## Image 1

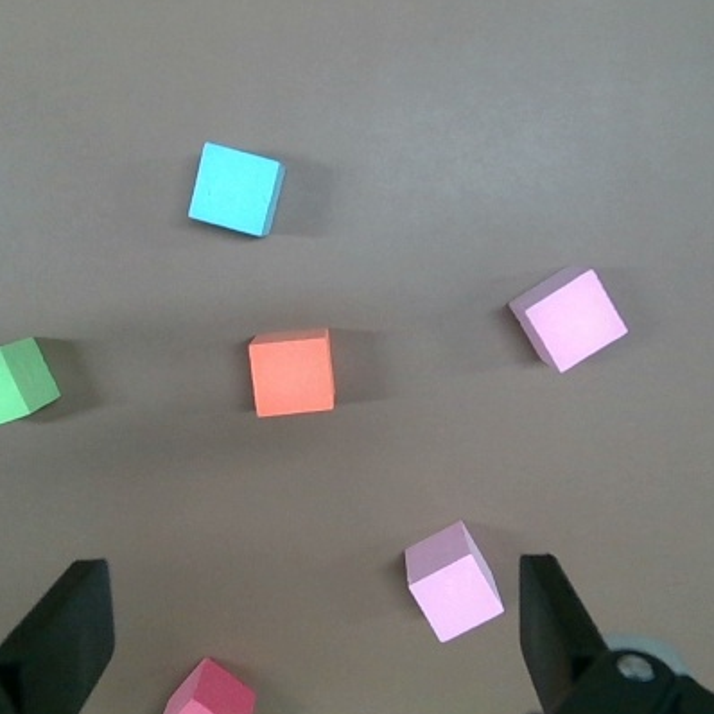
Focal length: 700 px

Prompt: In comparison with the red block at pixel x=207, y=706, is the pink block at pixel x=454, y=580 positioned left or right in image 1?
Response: Right.

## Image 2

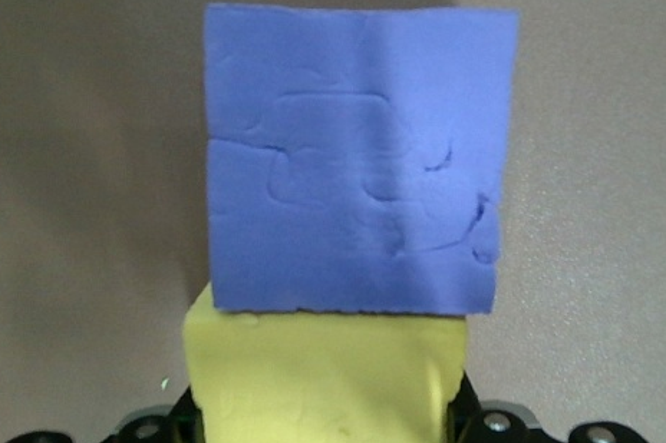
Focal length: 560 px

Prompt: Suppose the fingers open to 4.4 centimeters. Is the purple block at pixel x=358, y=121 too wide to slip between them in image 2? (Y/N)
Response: Y.

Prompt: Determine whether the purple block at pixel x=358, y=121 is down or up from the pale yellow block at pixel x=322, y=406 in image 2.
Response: Up.

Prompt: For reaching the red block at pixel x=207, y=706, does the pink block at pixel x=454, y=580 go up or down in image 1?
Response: Down.

